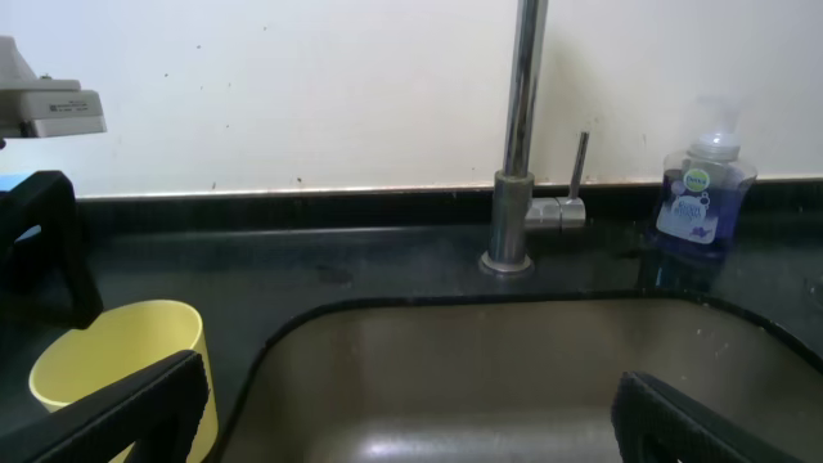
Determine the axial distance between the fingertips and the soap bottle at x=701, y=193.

about 313 mm

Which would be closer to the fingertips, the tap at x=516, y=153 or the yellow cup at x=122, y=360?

the yellow cup

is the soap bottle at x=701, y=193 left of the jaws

no

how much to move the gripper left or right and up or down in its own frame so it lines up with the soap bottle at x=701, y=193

278 mm right and 80 mm down

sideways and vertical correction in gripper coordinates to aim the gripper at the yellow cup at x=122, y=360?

172 mm left and 106 mm down

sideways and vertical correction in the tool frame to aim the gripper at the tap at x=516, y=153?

88 mm right and 35 mm down

